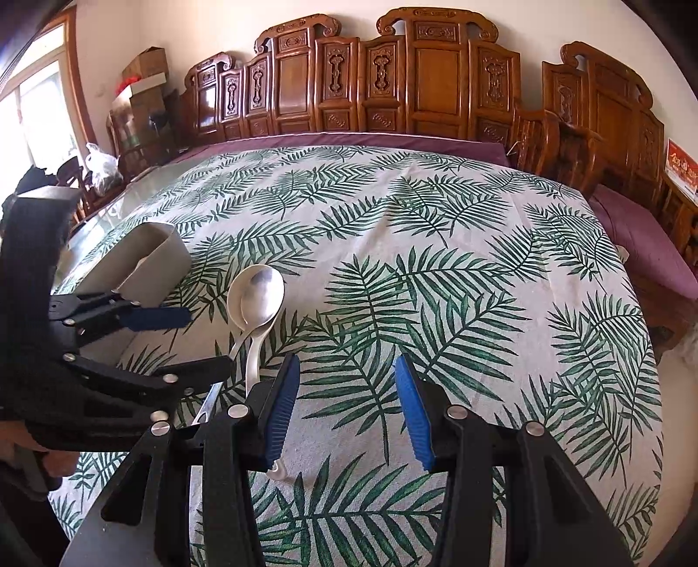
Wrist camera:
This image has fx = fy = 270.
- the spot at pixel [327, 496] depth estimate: 12 cm
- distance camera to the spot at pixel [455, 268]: 24 cm
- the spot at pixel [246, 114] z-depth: 121 cm
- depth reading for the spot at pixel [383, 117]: 98 cm
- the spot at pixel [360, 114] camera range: 100 cm
